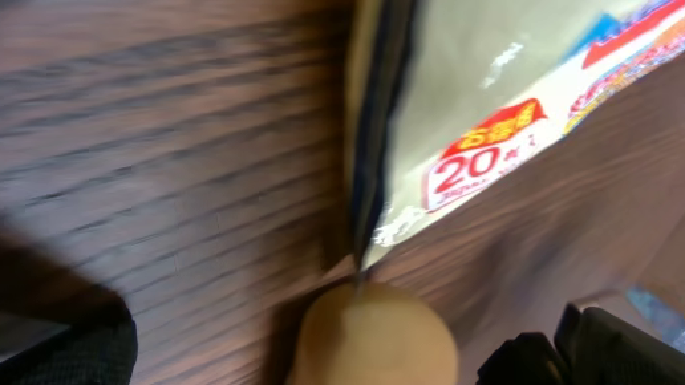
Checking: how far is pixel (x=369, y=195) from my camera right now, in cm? ~9.9 cm.
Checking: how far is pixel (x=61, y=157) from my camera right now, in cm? ~7.2 cm.
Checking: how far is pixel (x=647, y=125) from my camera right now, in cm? ~28.2 cm.
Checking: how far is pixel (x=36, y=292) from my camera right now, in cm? ~8.2 cm.
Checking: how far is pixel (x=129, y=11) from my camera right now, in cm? ~6.6 cm.
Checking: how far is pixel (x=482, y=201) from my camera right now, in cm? ~18.5 cm.
